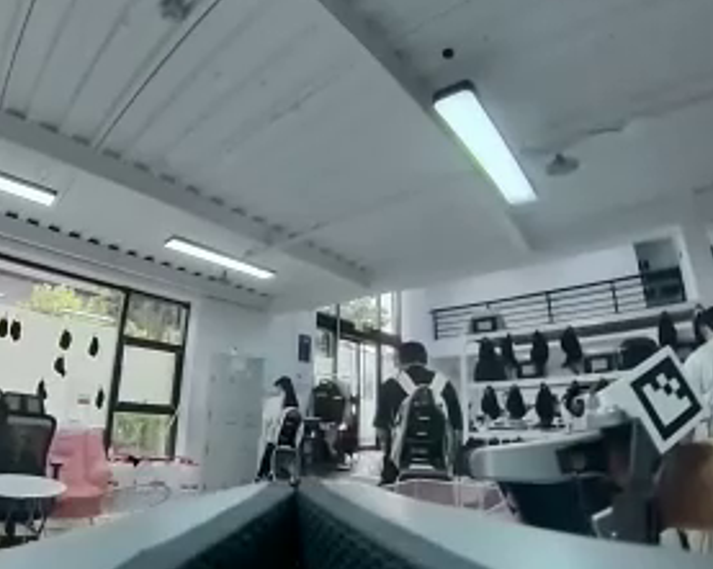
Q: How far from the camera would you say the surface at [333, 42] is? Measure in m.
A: 1.75 meters
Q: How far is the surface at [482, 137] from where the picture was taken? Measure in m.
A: 1.93 meters
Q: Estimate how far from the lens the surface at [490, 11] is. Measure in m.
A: 1.60 meters
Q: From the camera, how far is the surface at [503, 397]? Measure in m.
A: 3.15 meters
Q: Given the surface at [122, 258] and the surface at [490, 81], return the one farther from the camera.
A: the surface at [122, 258]
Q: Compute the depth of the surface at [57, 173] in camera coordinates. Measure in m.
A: 2.55 meters
